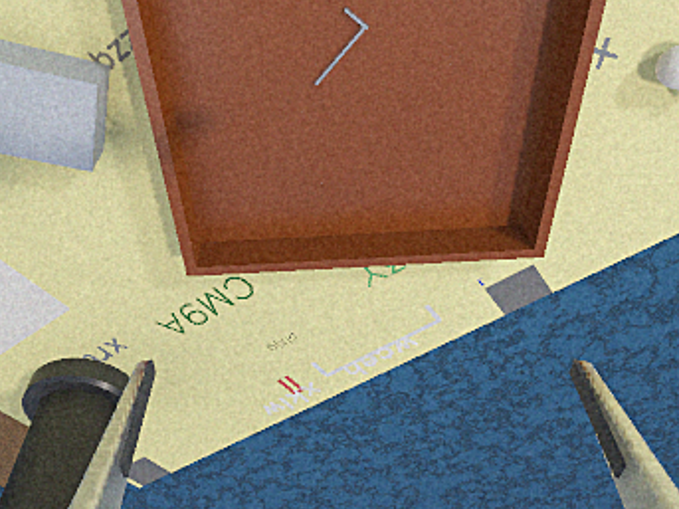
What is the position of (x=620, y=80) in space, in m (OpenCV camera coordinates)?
(0.159, -0.099, 0.334)

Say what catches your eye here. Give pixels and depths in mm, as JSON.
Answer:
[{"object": "hex key", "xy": [361, 30], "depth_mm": 299}]

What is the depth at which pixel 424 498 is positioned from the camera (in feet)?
8.291

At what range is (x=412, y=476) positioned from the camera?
2.412m

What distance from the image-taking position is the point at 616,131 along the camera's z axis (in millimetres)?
356

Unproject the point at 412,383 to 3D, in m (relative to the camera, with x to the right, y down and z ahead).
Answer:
(0.244, 0.430, 2.028)

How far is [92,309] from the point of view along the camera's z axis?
0.425m

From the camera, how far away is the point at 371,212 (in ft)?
1.246

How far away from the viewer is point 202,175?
0.353m

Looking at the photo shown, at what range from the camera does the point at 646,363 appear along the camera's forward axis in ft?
6.655

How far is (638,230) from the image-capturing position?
0.408m
